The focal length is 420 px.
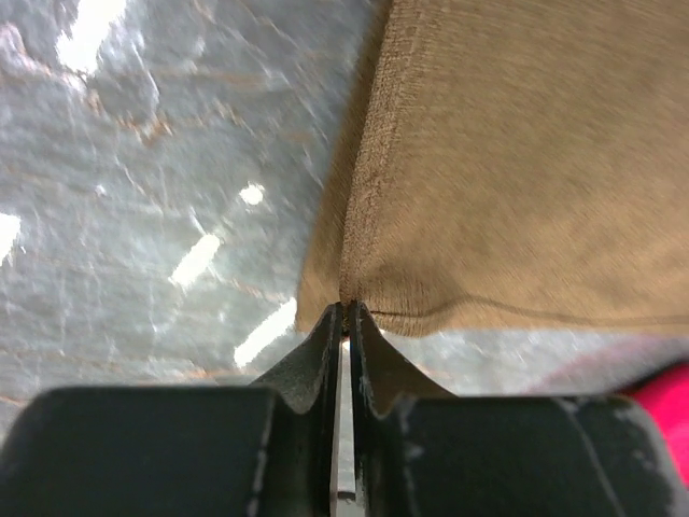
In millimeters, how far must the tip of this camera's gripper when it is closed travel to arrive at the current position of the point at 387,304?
29

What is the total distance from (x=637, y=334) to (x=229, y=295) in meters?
0.227

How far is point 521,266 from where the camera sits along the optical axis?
176 mm

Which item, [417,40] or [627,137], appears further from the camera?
[627,137]

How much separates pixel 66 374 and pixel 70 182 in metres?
0.110

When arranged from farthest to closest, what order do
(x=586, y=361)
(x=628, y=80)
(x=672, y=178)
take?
(x=586, y=361) → (x=672, y=178) → (x=628, y=80)

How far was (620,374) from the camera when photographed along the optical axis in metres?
0.278

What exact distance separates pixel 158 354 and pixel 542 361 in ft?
0.681

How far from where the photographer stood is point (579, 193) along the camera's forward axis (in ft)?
0.494

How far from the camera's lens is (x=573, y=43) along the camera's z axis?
112mm

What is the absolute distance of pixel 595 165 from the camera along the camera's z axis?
0.143 m

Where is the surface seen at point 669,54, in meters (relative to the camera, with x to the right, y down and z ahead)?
(0.089, -0.058, 0.117)

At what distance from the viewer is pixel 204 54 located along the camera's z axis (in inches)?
3.97

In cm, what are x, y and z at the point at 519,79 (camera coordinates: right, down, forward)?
(4.7, -5.1, 11.7)

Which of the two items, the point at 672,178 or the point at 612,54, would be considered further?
the point at 672,178

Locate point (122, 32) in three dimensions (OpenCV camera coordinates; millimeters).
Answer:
(-52, -52, 95)

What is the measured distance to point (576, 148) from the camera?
136 millimetres

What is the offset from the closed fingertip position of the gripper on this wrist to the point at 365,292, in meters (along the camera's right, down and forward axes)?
(0.008, -0.006, 0.017)

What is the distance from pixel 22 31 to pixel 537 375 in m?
0.280

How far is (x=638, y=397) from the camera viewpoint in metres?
0.281

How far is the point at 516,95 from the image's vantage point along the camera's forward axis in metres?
0.121

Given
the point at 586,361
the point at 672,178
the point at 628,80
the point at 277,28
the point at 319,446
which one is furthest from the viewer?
the point at 586,361

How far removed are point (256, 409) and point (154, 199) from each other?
0.361 ft

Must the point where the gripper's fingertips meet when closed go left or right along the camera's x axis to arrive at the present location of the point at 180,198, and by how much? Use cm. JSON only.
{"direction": "left", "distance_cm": 5.1}

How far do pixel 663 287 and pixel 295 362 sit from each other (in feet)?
0.650

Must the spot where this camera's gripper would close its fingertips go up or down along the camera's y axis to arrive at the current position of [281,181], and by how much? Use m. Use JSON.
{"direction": "up", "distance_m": 0.043}

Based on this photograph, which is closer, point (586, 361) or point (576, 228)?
point (576, 228)
